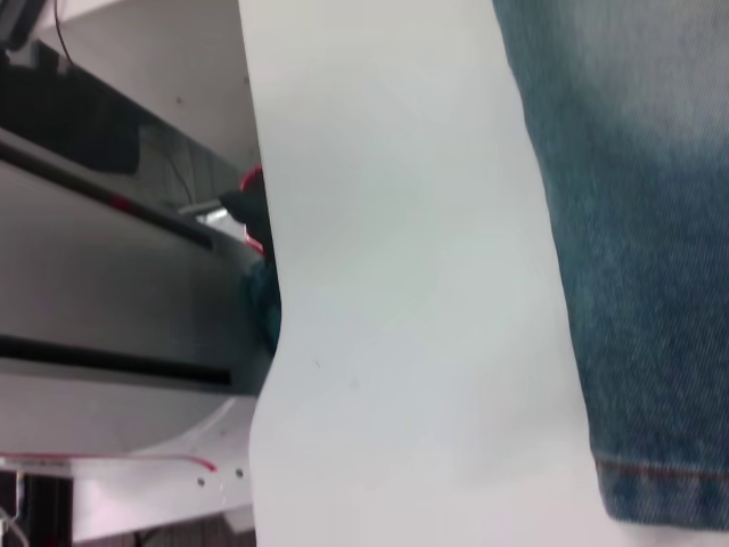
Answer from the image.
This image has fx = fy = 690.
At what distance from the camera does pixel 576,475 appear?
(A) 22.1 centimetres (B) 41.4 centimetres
A
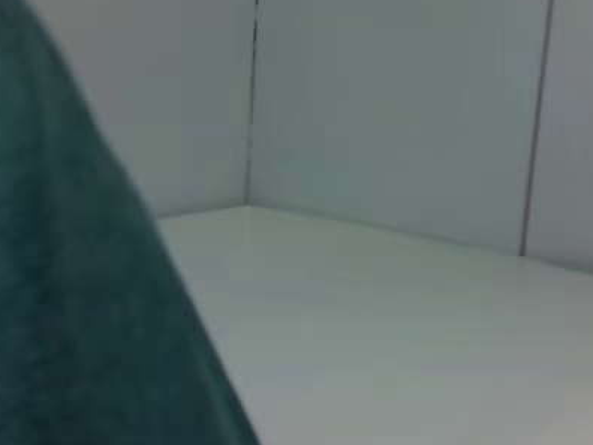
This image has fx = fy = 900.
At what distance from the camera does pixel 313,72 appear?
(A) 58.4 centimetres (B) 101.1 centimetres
B
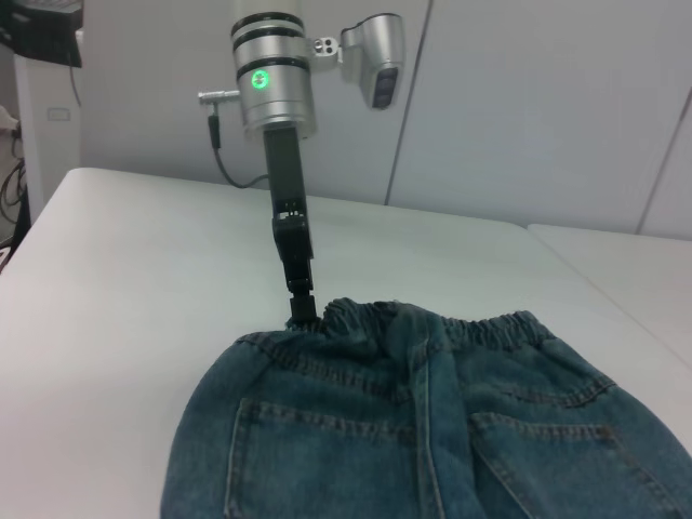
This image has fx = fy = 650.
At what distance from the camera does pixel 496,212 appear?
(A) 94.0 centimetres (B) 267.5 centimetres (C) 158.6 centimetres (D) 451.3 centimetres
A
